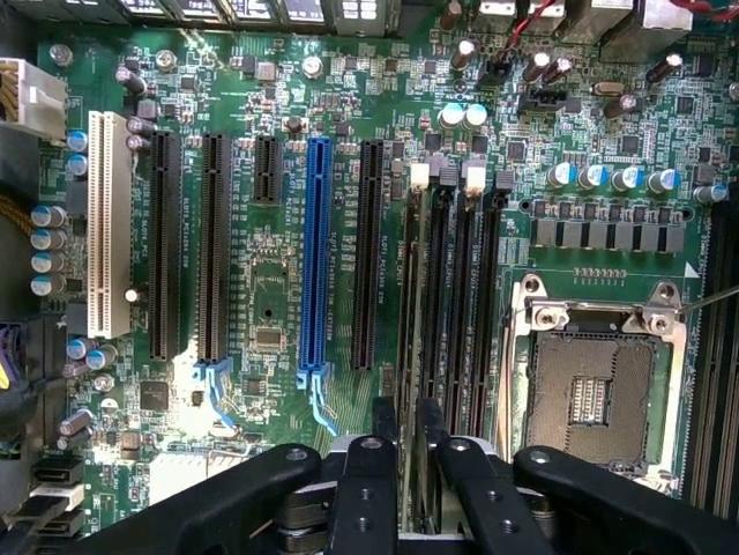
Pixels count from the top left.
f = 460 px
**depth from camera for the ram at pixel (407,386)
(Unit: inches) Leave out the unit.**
7.3

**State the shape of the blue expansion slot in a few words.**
Long, narrow rectangle

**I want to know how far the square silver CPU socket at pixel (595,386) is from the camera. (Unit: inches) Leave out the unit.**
7.4

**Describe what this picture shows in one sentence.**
A black gripper reaches over a green computer circuit board with expansion slots, memory slots, capacitors and an empty processor socket.

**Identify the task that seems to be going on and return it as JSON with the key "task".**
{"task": "handling a memory module at the motherboard's memory slots"}

